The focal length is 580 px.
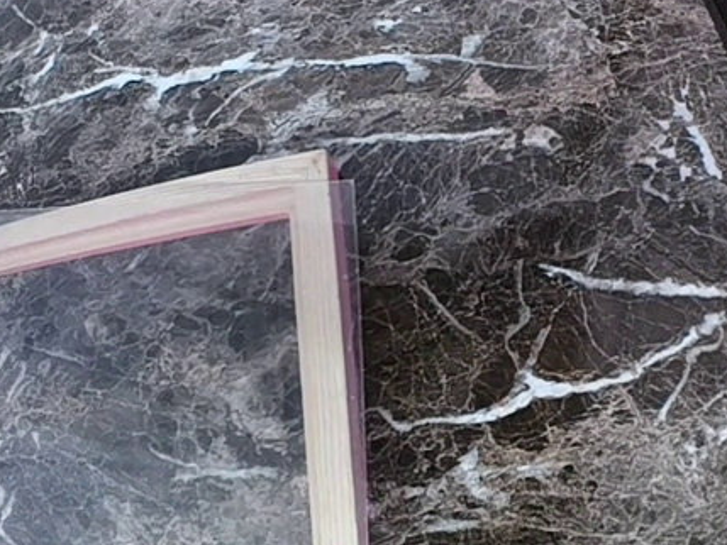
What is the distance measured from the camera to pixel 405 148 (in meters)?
0.244

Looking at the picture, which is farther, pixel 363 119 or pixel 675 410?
pixel 363 119

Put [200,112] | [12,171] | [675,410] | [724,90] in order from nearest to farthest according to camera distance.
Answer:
[675,410], [724,90], [200,112], [12,171]

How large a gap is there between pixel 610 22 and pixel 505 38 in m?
0.052

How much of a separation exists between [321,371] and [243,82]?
0.480 ft

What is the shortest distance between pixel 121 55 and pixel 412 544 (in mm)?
288

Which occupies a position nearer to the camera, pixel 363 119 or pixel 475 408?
pixel 475 408

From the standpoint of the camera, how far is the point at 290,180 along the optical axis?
22.8 cm

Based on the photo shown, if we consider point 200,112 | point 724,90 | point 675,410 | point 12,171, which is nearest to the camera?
point 675,410

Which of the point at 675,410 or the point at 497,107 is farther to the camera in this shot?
the point at 497,107

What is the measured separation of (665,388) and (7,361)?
30.8 centimetres

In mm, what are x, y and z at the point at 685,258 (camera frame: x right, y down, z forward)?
(130, -7, 210)

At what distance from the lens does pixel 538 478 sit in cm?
20.3

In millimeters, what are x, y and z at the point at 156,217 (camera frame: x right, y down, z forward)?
(-89, -24, 240)

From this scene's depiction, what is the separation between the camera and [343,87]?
0.844 ft

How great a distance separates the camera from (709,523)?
18.4cm

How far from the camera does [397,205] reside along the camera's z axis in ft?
0.783

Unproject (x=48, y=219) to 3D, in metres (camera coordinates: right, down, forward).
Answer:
(-0.150, -0.027, 0.249)

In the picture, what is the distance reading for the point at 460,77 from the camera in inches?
9.74

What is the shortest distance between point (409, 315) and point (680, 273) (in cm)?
11.2

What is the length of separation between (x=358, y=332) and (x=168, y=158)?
12.7 cm

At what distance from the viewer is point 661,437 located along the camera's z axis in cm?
19.7

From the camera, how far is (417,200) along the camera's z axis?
0.780 feet
